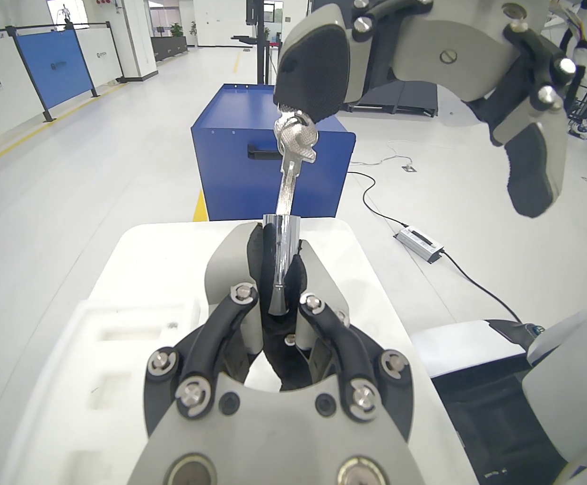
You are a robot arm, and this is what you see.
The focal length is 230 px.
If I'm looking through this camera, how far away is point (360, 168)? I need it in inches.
Roughly 94.6 in from the viewpoint.
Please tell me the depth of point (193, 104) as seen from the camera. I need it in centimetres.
I'd say 361.5 cm.
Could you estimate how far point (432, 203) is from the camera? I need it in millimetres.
About 2013 mm from the camera.
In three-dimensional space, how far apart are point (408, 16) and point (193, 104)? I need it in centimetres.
I get 448.1 cm.
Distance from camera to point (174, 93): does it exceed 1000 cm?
nope
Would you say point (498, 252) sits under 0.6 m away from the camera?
nope
